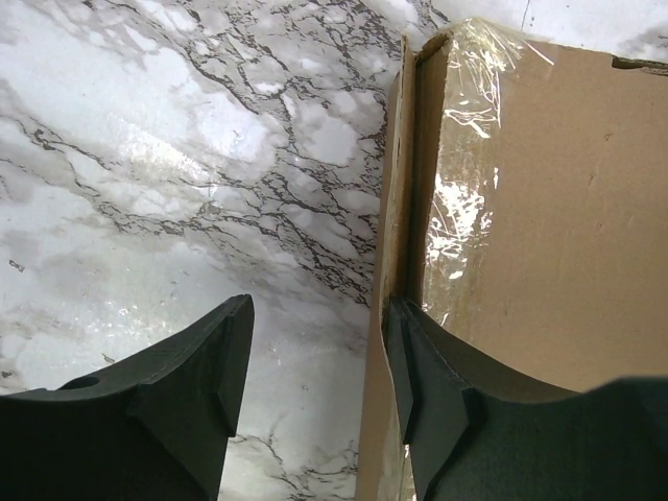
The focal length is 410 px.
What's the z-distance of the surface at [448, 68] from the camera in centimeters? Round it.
about 12 cm
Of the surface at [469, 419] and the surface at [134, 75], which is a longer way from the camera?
the surface at [134, 75]
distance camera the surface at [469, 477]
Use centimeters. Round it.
about 7 cm
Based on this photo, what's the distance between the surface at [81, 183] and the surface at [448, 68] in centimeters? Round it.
about 15 cm
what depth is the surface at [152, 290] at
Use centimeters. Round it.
about 18 cm
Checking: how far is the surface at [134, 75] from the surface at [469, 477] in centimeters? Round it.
about 18 cm
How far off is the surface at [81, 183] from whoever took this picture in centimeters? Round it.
about 17 cm
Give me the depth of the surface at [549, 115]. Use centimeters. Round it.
about 14 cm
